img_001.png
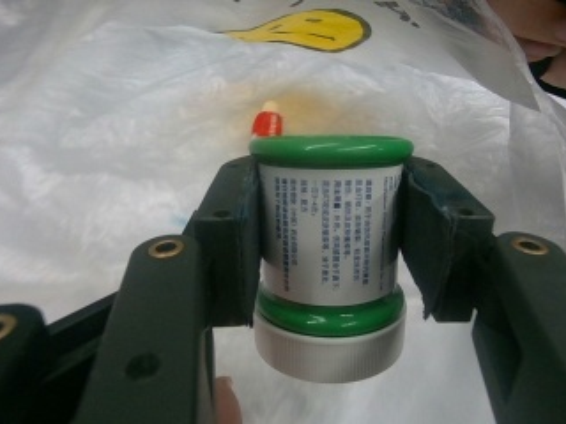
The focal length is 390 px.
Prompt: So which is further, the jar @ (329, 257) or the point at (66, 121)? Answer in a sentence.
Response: The farther one is the point at (66, 121).

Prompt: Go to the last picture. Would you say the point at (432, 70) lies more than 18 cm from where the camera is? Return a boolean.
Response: true

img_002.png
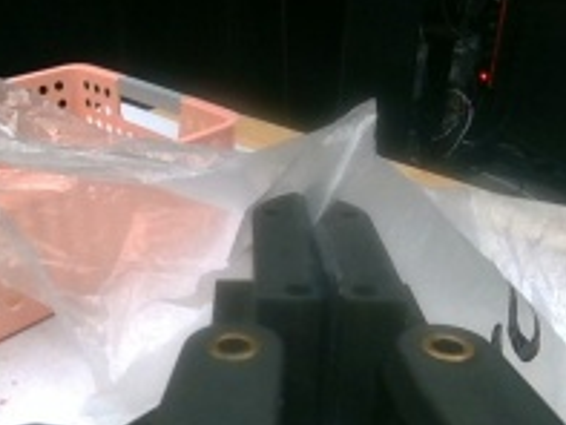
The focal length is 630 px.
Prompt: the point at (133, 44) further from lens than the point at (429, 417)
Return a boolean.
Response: true

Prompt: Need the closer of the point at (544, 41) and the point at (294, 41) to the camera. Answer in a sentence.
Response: It's the point at (294, 41).

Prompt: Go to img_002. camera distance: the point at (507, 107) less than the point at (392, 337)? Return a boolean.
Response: false

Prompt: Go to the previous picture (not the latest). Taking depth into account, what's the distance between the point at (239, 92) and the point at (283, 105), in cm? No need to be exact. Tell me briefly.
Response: About 4 cm apart.

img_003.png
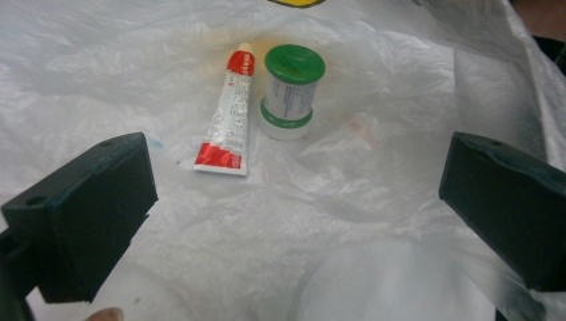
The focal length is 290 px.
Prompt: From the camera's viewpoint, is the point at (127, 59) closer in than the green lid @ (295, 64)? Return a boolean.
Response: false

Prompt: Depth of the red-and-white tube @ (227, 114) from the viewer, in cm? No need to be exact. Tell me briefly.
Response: 21 cm or so.

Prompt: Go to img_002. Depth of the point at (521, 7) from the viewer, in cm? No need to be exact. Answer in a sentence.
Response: Its depth is about 191 cm.

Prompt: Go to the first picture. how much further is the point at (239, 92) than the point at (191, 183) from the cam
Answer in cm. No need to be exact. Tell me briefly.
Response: 7 cm more distance.

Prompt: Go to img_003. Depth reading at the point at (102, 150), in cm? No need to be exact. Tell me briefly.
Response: Depth: 7 cm.

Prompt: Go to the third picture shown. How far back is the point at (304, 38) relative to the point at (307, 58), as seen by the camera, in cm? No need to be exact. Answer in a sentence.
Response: It's 11 cm deeper.

